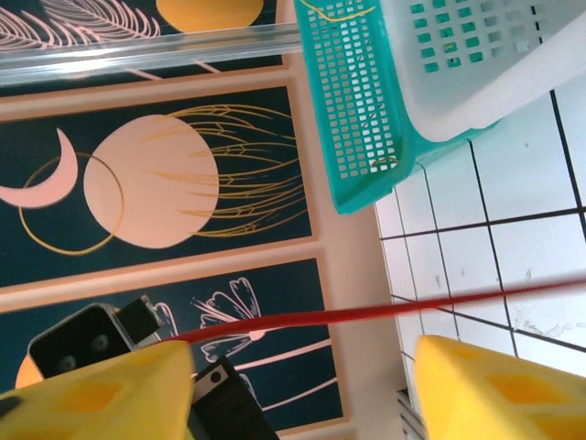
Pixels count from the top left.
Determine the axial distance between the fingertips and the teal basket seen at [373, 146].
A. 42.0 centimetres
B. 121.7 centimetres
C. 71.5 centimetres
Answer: A. 42.0 centimetres
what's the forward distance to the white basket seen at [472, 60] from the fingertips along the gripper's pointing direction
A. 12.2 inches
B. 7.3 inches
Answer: B. 7.3 inches
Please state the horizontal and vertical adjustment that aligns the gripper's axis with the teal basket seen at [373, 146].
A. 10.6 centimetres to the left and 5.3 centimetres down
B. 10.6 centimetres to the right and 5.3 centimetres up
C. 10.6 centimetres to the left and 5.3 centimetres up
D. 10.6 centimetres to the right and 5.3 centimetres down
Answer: D. 10.6 centimetres to the right and 5.3 centimetres down
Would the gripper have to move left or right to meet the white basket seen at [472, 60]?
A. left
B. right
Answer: B. right
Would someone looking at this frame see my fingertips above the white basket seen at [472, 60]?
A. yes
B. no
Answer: B. no
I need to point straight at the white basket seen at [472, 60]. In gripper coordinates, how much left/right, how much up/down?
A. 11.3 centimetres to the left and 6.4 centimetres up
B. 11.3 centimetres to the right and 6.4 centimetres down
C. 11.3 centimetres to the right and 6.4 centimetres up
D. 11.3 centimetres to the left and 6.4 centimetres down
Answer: C. 11.3 centimetres to the right and 6.4 centimetres up
